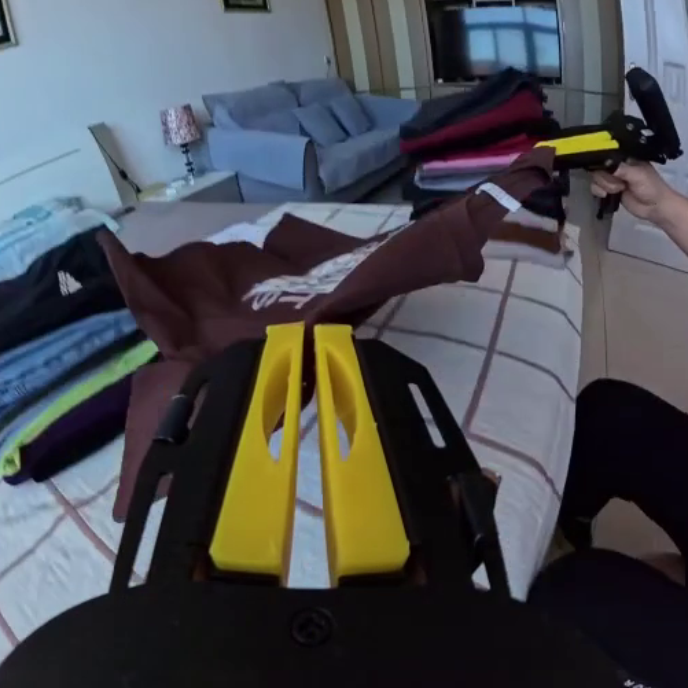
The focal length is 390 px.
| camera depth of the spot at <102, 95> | 192.8 cm |
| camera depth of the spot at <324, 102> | 341.3 cm |
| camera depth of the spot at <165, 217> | 177.1 cm |
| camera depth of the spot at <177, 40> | 223.7 cm |
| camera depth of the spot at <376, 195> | 322.4 cm |
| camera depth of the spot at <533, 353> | 69.7 cm |
